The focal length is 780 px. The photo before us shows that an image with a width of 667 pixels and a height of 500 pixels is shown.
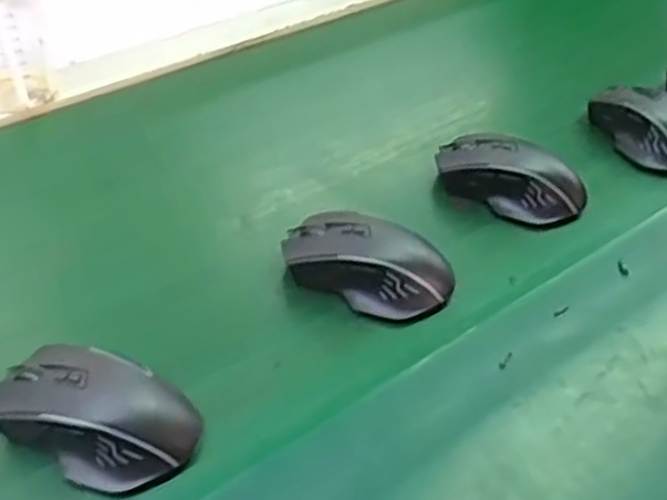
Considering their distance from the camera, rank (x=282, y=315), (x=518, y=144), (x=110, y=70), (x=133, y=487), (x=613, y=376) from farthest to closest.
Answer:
(x=110, y=70), (x=518, y=144), (x=282, y=315), (x=613, y=376), (x=133, y=487)

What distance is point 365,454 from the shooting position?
0.432 meters

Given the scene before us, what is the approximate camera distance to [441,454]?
436 mm

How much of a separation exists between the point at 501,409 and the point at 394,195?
224 mm

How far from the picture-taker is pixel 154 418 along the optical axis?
42.3cm

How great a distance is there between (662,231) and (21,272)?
597mm

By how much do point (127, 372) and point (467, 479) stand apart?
19.7 centimetres

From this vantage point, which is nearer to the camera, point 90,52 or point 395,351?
point 395,351

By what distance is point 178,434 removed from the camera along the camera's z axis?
0.428m

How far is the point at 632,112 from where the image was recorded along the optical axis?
67.0 cm

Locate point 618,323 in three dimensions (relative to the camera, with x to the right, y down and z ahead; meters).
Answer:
(0.188, 0.048, 0.517)

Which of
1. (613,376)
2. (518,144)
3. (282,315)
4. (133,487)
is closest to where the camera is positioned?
(133,487)

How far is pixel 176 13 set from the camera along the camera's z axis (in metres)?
0.811

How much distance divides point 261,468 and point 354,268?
15.0 centimetres

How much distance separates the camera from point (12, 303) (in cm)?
78.7

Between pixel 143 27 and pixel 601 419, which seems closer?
pixel 601 419

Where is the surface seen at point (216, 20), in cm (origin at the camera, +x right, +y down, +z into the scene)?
(-11.9, -23.3, 79.2)

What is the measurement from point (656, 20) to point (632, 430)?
62.4cm

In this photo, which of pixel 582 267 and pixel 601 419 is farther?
pixel 582 267

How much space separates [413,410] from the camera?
1.492ft

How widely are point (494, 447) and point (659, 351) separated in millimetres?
142

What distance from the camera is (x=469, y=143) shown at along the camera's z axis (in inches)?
24.75

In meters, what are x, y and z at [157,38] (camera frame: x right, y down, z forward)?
(-0.172, -0.207, 0.762)
